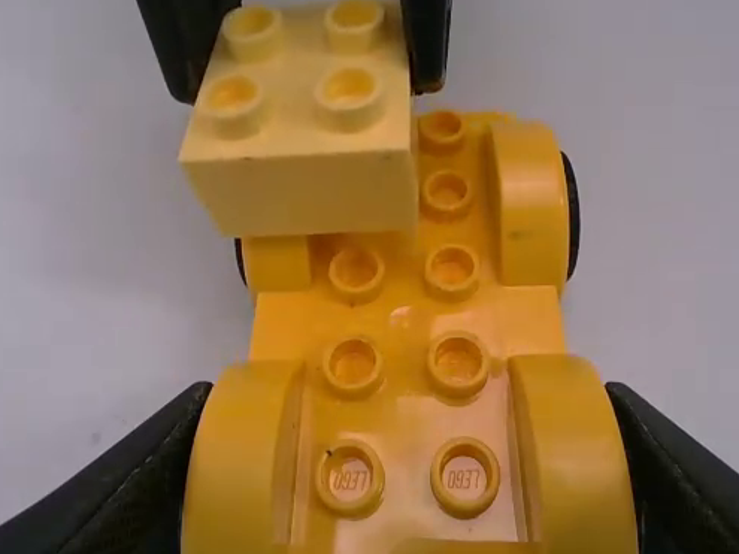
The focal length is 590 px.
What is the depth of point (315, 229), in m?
0.087
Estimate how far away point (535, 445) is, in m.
0.073
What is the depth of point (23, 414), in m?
0.109
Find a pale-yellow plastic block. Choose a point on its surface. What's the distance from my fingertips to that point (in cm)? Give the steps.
Where the fingertips would meet: at (401, 418), depth ≈ 9.5 cm
Pale-yellow plastic block: at (297, 145), depth ≈ 7.7 cm
Ahead = object depth - fingertip depth = 7.7 - 9.5 = -1.8 cm
Right of the fingertips ≈ -1.4 cm
Down from the fingertips ≈ -4.3 cm
Total distance = √(ahead² + right² + down²) = √((-1.8)² + (-1.4)² + (-4.3)²) = 4.9 cm
